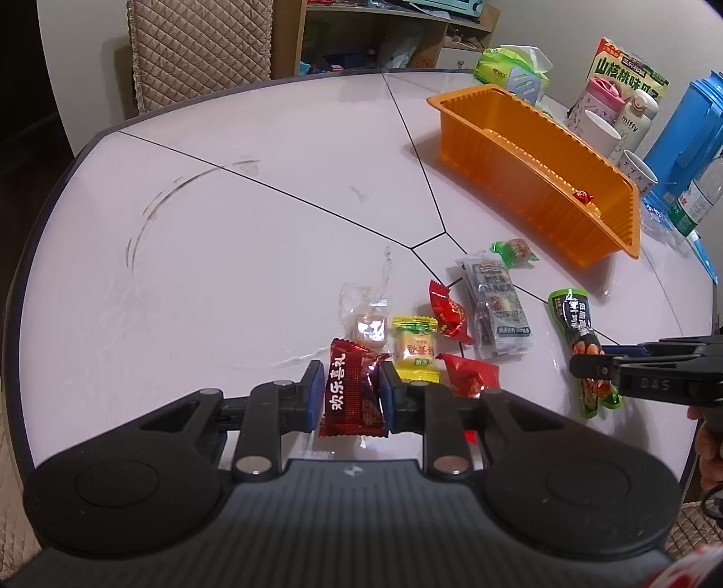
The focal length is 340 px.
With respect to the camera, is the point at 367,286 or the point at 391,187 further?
the point at 391,187

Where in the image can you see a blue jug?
(687,135)

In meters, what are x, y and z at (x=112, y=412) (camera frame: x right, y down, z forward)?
(-0.154, 0.081, 0.165)

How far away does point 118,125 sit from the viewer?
0.330m

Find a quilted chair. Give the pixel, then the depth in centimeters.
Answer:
[198,40], 69.5 centimeters

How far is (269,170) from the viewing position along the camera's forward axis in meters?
0.309

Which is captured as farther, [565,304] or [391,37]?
[391,37]

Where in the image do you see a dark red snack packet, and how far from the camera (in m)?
(355,388), 0.151 m

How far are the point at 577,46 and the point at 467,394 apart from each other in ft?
4.539

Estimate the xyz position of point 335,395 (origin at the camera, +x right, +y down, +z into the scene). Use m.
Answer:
(-0.008, 0.050, 0.148)

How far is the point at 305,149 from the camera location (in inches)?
13.26

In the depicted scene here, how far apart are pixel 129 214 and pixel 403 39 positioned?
1.269 metres

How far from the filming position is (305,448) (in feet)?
0.591

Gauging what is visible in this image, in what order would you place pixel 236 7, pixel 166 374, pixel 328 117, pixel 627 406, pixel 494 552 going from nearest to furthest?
pixel 494 552
pixel 166 374
pixel 627 406
pixel 328 117
pixel 236 7

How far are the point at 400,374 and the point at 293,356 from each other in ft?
0.228

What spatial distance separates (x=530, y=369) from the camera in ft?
0.762

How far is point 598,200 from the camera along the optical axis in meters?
0.385

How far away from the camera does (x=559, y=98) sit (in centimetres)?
100.9

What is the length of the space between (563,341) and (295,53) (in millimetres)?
945

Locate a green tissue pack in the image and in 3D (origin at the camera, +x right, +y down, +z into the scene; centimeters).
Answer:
(515,68), at (28.1, -37.5, 44.2)

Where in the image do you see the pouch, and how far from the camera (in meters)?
(571, 311), 0.247 meters

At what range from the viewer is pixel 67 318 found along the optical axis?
19.0cm
